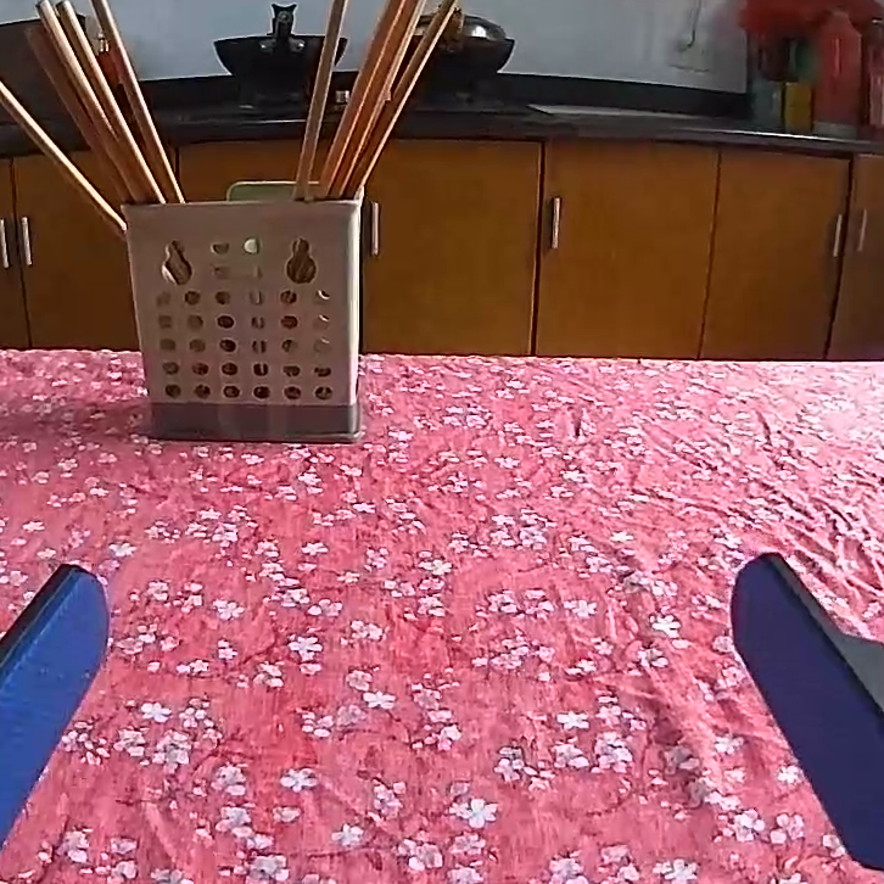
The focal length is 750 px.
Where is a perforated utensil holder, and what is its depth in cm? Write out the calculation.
Pixel: (242, 294)
Edge pixels: (136, 320), (359, 320)
Size in the image = 359 − 136 = 223 px
Actual size ≈ 12.9 cm
Depth = focal length × actual size ÷ size in the image = 750 × 12.9 ÷ 223 = 43.4 cm
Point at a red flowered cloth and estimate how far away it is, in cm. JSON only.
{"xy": [425, 816], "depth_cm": 20.0}
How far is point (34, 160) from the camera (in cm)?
141.5
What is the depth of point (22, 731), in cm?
7.9
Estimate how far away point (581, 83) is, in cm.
202.9
